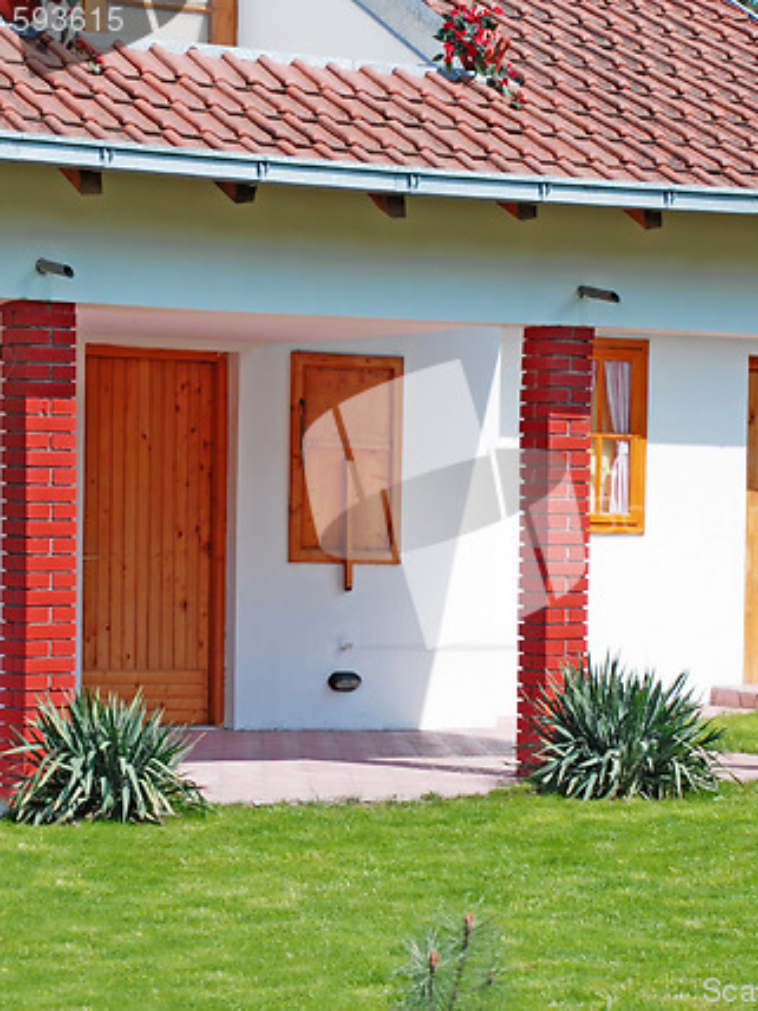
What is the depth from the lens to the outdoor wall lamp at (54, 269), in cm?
1025.0
